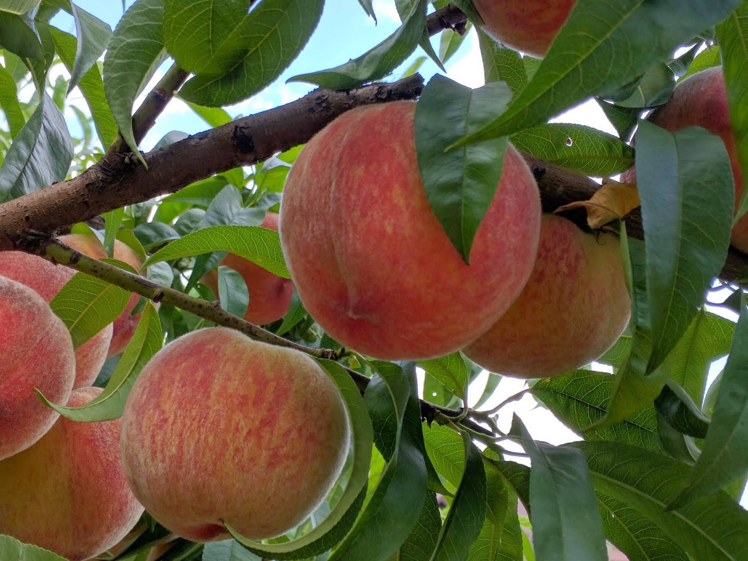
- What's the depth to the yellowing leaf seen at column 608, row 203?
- 13.1 in
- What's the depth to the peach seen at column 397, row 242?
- 11.6 in
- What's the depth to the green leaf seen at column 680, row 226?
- 11.1 in
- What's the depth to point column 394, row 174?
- 11.7 in
